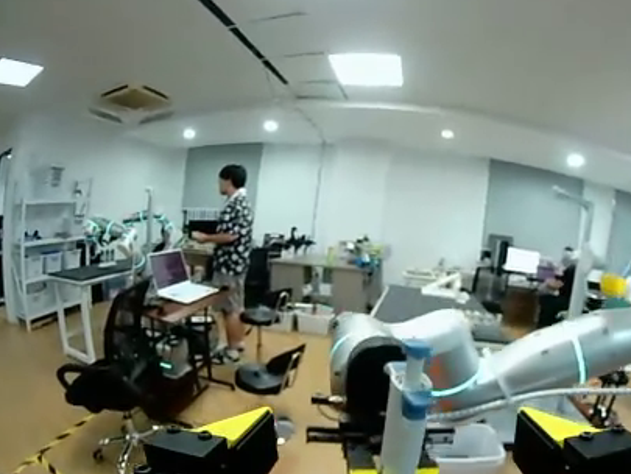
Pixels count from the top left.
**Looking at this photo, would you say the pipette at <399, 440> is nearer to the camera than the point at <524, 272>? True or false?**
true

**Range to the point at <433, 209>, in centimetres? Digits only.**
470.8

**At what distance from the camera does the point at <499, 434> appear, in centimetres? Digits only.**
145.3

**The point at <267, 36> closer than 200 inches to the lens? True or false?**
true

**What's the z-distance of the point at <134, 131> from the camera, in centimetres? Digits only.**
428.8

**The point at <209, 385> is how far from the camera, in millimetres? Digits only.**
2229

